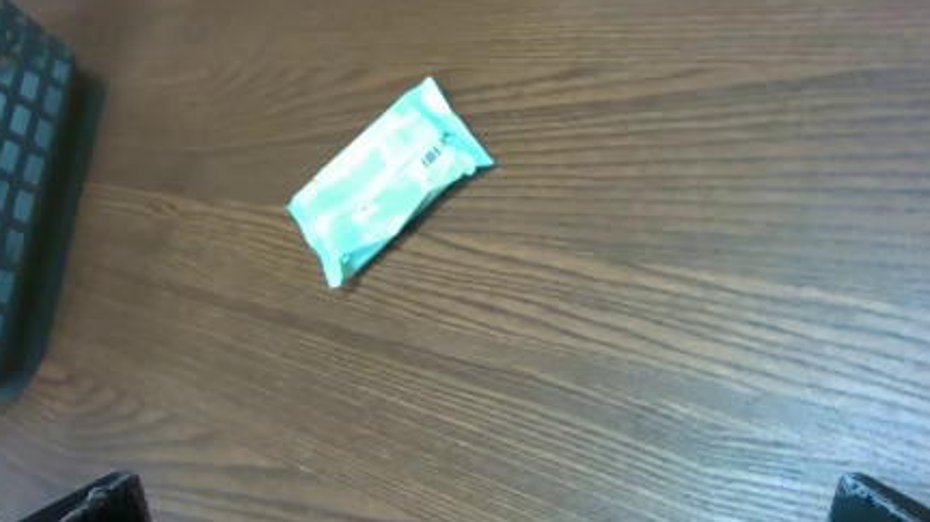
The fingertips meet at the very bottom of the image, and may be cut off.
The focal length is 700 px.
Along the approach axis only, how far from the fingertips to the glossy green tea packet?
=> 36.2 centimeters.
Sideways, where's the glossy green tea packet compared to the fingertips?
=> Left 4.6 centimeters.
